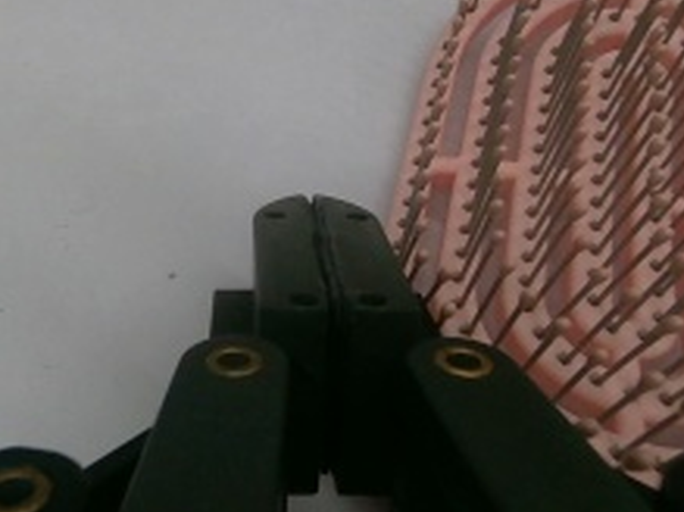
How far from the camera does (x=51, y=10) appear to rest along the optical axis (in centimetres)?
14.2

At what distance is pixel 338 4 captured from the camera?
152mm

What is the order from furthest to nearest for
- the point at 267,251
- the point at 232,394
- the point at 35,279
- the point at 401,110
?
the point at 401,110
the point at 35,279
the point at 267,251
the point at 232,394

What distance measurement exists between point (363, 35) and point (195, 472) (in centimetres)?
11.5

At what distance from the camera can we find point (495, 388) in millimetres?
70

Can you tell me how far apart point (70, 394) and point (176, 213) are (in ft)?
0.12

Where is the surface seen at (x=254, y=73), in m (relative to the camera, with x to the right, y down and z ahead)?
(-0.018, -0.038, 0.139)

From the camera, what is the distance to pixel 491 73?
13.4 centimetres

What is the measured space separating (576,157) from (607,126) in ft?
0.03

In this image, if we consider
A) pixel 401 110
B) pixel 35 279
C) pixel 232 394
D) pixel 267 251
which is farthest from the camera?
pixel 401 110

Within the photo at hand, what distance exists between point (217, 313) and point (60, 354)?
34 mm

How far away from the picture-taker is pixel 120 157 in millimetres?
125

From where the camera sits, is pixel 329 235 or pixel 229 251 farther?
pixel 229 251

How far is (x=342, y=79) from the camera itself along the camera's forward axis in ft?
0.46

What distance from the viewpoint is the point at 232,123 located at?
0.13 metres

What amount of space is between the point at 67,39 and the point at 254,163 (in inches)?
2.06

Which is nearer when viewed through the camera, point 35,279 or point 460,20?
point 35,279

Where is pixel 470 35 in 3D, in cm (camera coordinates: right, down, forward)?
(2.6, -4.6, 14.6)

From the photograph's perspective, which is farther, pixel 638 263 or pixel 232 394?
pixel 638 263

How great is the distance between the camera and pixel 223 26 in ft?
0.47

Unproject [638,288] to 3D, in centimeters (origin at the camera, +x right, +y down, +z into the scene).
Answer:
(4.3, 0.5, 10.5)

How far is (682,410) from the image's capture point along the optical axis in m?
0.10

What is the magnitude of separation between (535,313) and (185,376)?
55 millimetres
